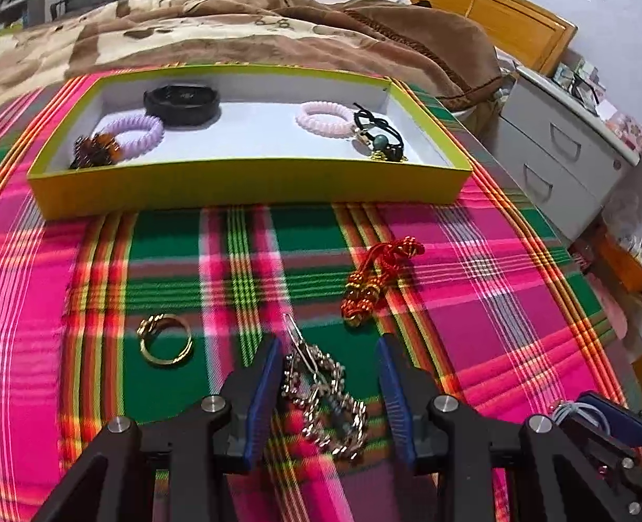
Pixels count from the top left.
Looking at the point at (235,289) and the point at (140,147), the one further back is the point at (140,147).
Looking at the point at (435,348) and the point at (272,379), the one further back is the point at (435,348).
Looking at the point at (214,90) and the point at (452,448), the one further back is the point at (214,90).
The point at (61,293) lies at roughly 11.8 cm from the camera.
The 3D distance between the point at (435,348) and the point at (214,90) comes to 25.1 cm.
The direct distance between the point at (452,448) and the point at (140,147) works out to 23.1 cm.
